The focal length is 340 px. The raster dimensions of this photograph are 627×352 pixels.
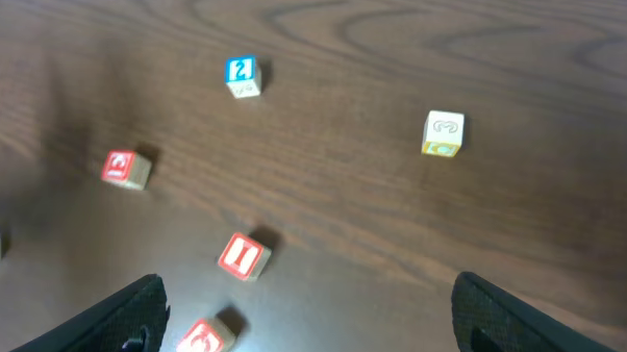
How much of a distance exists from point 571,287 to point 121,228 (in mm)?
411

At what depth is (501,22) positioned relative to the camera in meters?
0.360

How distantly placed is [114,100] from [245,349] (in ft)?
1.041

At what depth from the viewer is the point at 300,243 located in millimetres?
313

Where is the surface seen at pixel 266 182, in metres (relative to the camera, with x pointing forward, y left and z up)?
(0.336, 0.047, -0.007)

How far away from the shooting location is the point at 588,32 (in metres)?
0.343

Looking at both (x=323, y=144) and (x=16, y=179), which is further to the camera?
(x=16, y=179)

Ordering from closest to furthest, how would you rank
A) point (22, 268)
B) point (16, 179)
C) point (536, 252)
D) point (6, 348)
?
point (536, 252)
point (6, 348)
point (22, 268)
point (16, 179)

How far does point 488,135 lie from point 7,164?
20.90 inches

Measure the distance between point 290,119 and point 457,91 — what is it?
0.171 m

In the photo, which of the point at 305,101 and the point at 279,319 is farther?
the point at 305,101

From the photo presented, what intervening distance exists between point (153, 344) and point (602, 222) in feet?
1.136

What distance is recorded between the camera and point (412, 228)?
0.304 metres

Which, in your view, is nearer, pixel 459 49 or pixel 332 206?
pixel 332 206

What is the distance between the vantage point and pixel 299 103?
14.17 inches

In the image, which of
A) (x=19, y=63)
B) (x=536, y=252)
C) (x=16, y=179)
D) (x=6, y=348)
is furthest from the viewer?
(x=19, y=63)

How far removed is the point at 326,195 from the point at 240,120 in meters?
0.127

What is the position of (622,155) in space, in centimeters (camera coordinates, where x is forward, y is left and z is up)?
(30.1, -27.1, 1.8)

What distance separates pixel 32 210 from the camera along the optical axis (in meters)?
0.361

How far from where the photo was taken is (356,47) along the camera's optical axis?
0.373 meters

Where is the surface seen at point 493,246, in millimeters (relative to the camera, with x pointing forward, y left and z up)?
(291, -153, -60)

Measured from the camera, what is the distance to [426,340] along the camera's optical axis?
0.902ft

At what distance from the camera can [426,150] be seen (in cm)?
31.7
